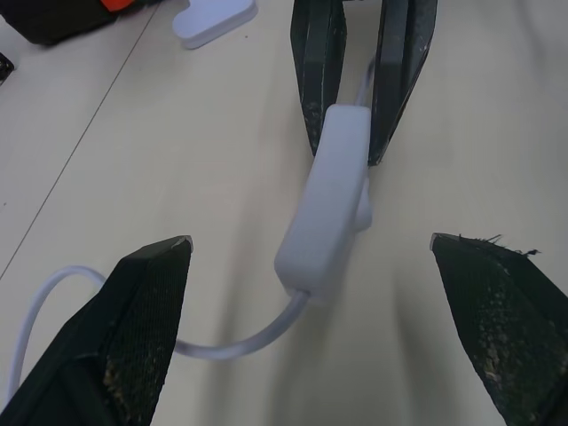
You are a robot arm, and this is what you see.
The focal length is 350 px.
Comparing the surface at (x=278, y=183) with the switch at (x=325, y=199), the object at greater depth is the surface at (x=278, y=183).
Of the surface at (x=128, y=374) and the surface at (x=171, y=275), the one in front from the camera's view is the surface at (x=128, y=374).
The z-distance from the camera to the surface at (x=90, y=149) is 0.293 meters.
The 3D distance between the surface at (x=171, y=275) and the switch at (x=325, y=199) comes to 0.043 meters.
The actual distance between the surface at (x=128, y=374) and the surface at (x=522, y=362) is close to 0.072 meters.
Relative to the camera, the surface at (x=492, y=333) sits at a depth of 0.073 meters.
From the lens, the surface at (x=522, y=362) is about 0.063 meters away.
